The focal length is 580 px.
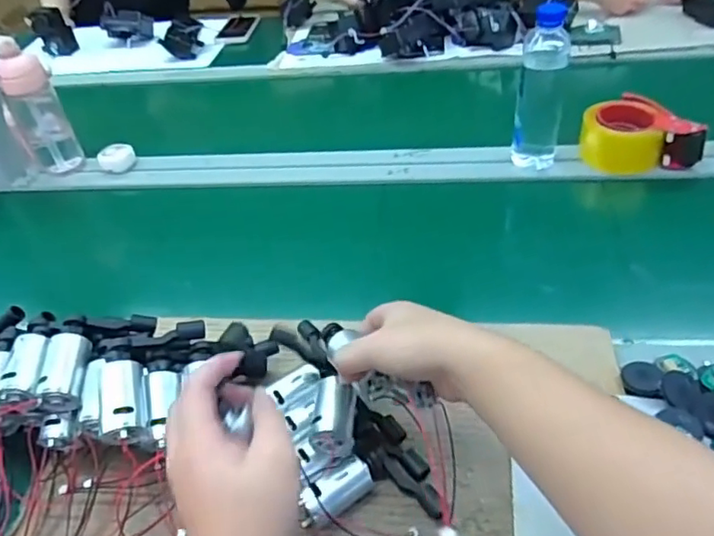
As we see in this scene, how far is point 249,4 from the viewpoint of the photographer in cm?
148.5

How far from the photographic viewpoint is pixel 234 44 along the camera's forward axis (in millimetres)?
1332

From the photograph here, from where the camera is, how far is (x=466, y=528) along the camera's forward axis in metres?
0.464

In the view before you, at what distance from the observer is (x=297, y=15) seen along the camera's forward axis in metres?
1.365

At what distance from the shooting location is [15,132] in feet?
2.975

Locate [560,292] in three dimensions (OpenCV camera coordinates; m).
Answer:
(0.358, 0.043, 1.019)

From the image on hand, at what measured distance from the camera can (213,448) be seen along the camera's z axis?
337 mm

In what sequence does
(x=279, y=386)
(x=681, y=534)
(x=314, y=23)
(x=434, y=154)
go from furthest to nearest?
(x=314, y=23)
(x=434, y=154)
(x=279, y=386)
(x=681, y=534)

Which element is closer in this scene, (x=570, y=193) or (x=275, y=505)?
(x=275, y=505)

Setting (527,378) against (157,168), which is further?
(157,168)

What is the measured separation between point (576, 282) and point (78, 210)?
2.831ft

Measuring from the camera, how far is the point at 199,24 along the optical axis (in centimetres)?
132.6

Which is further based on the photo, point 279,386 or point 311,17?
point 311,17

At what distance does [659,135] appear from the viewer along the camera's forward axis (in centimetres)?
78.2

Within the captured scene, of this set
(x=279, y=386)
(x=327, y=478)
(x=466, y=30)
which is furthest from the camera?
(x=466, y=30)

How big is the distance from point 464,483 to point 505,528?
0.151ft

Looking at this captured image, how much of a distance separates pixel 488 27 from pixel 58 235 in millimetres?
891

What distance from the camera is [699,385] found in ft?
1.729

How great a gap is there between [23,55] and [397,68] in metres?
0.663

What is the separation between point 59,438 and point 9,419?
0.054m

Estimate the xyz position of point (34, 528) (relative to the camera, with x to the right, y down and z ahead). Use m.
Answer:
(-0.275, 0.222, 0.496)

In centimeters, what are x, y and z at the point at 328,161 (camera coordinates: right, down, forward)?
(-4.6, -17.2, 93.2)

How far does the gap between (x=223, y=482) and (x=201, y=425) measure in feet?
0.118
